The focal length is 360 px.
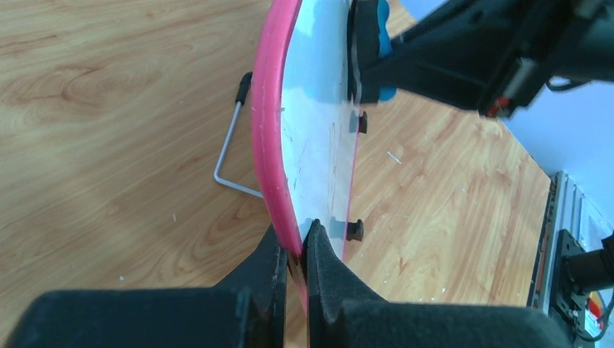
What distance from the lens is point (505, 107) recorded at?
23.0cm

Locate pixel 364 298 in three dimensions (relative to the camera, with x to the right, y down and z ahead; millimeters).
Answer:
(13, 27, 78)

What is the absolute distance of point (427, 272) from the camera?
44.4 cm

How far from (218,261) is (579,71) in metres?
0.287

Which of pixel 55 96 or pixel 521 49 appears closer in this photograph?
pixel 521 49

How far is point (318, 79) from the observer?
0.153 metres

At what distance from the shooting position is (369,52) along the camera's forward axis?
0.784ft

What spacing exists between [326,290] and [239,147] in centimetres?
30.7

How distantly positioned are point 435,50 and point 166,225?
24.3 cm

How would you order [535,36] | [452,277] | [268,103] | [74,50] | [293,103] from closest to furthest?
[268,103] → [293,103] → [535,36] → [74,50] → [452,277]

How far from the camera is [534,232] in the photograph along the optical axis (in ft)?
2.083

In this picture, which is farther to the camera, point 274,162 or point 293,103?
point 293,103

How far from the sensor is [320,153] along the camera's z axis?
0.522 feet

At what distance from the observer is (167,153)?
326 millimetres

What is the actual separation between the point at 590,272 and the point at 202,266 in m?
0.627

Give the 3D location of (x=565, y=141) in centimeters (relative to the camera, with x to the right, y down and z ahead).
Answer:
(58.0, -7.3, 81.2)

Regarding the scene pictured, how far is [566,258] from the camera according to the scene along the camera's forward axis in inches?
24.50

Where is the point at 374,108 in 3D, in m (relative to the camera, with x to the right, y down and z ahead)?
(0.101, -0.098, 0.540)

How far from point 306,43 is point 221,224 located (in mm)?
230

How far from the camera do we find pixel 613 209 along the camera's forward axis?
0.828 m

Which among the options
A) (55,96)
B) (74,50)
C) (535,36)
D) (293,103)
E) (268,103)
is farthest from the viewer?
(74,50)

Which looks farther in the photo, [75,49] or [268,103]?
[75,49]

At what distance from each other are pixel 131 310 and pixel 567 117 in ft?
3.162
